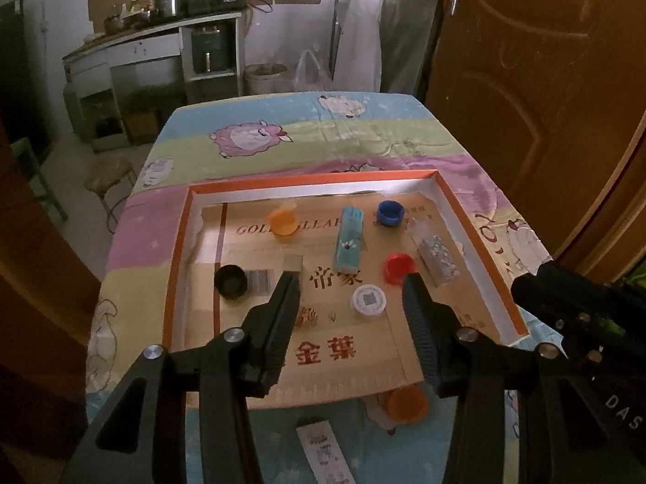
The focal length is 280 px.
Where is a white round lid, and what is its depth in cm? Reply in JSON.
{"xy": [368, 300], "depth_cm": 22.9}
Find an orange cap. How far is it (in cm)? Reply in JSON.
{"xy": [282, 223], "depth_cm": 28.4}
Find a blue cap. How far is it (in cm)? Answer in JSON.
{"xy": [389, 214], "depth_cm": 31.1}
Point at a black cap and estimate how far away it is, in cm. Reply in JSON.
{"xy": [230, 280], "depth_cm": 22.5}
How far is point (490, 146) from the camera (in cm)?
76.2
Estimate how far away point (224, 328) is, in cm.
20.5
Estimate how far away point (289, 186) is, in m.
0.312
